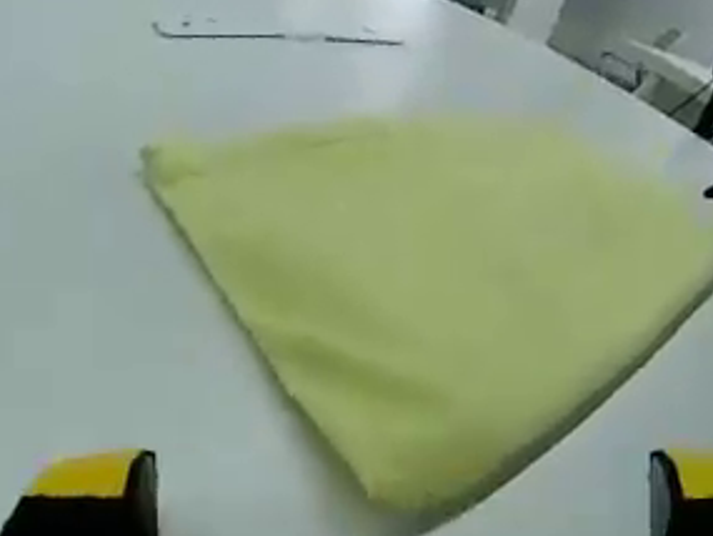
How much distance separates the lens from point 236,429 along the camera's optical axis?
155 mm

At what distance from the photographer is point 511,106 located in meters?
0.494

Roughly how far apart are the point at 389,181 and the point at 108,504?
24.1 centimetres

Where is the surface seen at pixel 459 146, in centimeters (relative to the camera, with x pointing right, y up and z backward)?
(7.3, 8.7, -36.6)

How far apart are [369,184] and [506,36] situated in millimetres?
729

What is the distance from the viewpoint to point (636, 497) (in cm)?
16.1

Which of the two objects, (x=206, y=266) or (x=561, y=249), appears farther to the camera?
(x=561, y=249)

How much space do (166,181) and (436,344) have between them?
5.90 inches

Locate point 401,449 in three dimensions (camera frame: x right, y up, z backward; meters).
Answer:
(0.014, -0.058, -0.162)

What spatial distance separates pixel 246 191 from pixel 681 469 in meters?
0.218

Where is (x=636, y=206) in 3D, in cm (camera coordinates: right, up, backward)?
(21.8, 4.6, -37.0)

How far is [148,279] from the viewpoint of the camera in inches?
7.67

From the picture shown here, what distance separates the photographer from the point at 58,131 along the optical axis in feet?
0.852

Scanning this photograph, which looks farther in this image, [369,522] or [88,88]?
[88,88]

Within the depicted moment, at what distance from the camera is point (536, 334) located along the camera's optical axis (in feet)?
0.725

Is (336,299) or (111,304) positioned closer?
(111,304)

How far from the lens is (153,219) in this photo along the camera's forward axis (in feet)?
0.734

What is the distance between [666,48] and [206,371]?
11.244 ft

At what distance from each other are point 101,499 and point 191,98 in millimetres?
297

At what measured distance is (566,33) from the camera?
4.609 metres

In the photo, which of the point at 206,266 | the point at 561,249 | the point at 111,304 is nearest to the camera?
the point at 111,304

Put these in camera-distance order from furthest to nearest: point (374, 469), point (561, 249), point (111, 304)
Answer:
1. point (561, 249)
2. point (111, 304)
3. point (374, 469)

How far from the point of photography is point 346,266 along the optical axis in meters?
0.225
